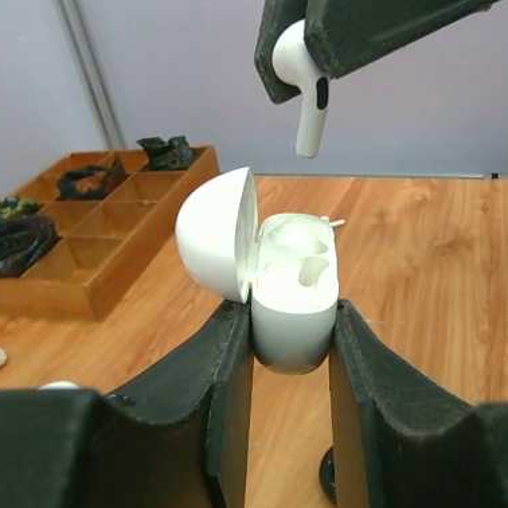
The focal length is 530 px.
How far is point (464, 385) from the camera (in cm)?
40.4
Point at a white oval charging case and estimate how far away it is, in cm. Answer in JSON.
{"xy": [278, 262], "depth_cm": 12.6}
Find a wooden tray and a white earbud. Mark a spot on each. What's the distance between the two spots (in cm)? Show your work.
Wooden tray: pixel (102, 265), depth ≈ 54.2 cm
White earbud: pixel (293, 63), depth ≈ 11.5 cm
Difference across the image ≈ 20.9 cm
Depth difference = 54.2 − 11.5 = 42.7 cm
Total distance = √(difference across the image² + depth difference²) = √(20.9² + 42.7²) = 47.5 cm
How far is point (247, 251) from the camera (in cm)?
12.4
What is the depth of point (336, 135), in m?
0.820
